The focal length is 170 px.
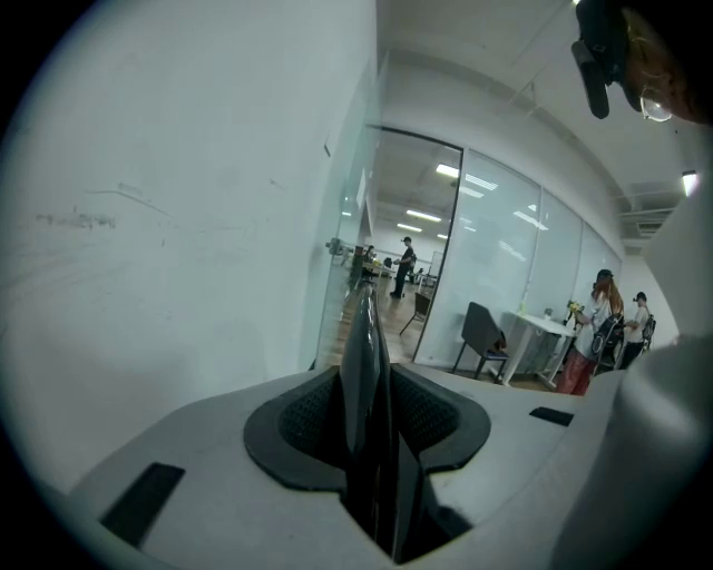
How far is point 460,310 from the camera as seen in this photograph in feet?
5.206

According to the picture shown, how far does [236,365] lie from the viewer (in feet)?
1.235

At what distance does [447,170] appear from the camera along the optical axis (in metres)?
2.570

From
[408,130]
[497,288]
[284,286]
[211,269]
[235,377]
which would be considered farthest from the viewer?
[497,288]

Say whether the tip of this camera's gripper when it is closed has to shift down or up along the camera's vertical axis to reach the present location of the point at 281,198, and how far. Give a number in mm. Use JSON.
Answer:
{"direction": "up", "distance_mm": 302}

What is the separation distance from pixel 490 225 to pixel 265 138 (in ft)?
6.472

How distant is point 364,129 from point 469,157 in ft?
4.154

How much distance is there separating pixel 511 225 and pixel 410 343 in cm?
188.1

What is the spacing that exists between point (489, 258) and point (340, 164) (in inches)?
65.26

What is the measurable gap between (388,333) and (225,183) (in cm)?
235.1

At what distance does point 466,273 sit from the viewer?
153.3cm

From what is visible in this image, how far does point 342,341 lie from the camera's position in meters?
1.854

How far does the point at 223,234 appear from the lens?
273 mm

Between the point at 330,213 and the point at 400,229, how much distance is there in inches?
162.54

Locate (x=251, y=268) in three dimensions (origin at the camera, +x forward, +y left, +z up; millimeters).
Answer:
(389, 278, 39)

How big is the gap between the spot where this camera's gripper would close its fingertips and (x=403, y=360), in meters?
1.840

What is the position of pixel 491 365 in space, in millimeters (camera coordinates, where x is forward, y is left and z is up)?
(1605, -1590, -985)

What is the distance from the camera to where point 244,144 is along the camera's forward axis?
240mm

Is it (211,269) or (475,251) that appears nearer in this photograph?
(211,269)

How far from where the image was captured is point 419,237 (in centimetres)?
456.8

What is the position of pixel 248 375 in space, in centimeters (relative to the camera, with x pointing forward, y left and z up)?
(43.7, 34.8, -28.9)

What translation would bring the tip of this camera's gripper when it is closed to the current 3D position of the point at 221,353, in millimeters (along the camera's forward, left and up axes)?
(205, 334, -111)

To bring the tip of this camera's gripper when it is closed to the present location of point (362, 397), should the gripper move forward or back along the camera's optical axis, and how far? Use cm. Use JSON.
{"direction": "back", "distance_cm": 2.4}

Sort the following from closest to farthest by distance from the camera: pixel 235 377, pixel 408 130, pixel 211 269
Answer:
pixel 211 269, pixel 235 377, pixel 408 130

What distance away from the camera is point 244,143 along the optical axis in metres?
0.238

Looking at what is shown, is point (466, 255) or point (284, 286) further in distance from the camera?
point (466, 255)

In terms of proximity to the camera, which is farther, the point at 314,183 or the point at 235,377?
the point at 314,183
